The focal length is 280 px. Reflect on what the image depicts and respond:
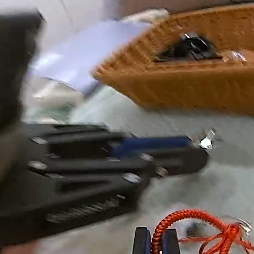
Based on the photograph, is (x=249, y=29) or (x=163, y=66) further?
(x=249, y=29)

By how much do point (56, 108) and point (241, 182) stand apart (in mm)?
356

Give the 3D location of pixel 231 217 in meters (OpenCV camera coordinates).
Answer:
(0.067, 0.057, 0.165)

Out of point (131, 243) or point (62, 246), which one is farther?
point (62, 246)

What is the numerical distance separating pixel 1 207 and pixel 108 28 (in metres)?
0.551

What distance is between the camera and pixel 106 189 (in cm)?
12.6

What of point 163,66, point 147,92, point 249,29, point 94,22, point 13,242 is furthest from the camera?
point 94,22

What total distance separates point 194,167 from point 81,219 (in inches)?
3.55

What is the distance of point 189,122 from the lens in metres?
0.271

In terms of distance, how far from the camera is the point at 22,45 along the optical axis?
0.341ft

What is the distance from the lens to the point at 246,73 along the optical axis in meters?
0.188

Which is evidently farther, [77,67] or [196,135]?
[77,67]

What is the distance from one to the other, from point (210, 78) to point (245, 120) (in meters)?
0.057

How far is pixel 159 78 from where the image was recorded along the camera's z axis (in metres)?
0.242

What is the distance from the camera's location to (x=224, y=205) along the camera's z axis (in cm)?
17.6

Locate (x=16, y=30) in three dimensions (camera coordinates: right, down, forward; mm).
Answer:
(-44, -39, 102)

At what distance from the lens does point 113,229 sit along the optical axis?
0.201 metres

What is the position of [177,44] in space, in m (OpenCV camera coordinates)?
(0.054, -0.093, 0.298)

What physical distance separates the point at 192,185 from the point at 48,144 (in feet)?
0.356

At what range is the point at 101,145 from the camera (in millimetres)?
202

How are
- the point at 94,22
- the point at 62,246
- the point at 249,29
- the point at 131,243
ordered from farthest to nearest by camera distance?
the point at 94,22 > the point at 249,29 > the point at 62,246 > the point at 131,243

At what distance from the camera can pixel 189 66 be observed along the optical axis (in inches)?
8.82

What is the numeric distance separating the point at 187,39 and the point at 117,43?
259 mm
